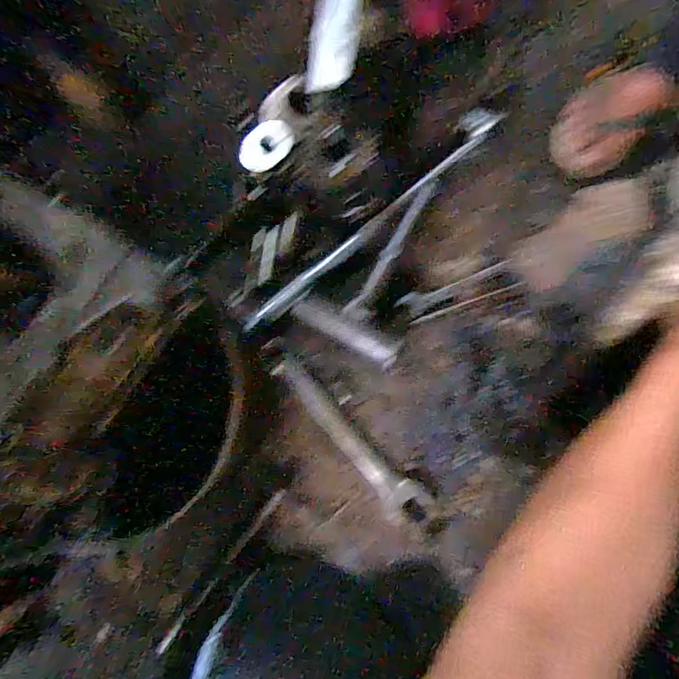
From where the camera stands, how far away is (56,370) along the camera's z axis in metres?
0.278

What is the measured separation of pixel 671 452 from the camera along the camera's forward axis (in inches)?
10.85

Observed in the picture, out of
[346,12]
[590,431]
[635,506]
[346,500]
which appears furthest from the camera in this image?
[346,500]

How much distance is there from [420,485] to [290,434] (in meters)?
0.185

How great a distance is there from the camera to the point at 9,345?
215 millimetres

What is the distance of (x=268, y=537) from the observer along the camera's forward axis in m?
0.555

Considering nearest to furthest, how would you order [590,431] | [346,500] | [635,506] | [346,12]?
[635,506], [590,431], [346,12], [346,500]

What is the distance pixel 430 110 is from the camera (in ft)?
2.057

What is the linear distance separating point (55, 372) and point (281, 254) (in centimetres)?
37.7

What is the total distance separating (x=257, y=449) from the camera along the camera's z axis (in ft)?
1.879

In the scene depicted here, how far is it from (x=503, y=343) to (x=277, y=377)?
0.310 metres

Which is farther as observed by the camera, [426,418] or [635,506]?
[426,418]

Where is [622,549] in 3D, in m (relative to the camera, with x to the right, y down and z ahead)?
(0.168, 0.125, 0.262)

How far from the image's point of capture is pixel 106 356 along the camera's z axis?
0.342 meters

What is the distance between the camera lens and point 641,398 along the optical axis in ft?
0.968

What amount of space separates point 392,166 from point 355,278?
0.529 ft

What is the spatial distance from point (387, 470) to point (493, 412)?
0.161 m

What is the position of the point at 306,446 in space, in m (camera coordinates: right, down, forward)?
(-0.044, 0.143, 0.590)

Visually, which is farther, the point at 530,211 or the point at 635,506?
the point at 530,211

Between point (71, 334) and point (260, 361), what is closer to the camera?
point (71, 334)

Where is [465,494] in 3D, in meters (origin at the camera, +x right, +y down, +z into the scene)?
(0.164, 0.202, 0.576)

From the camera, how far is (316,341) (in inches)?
23.86
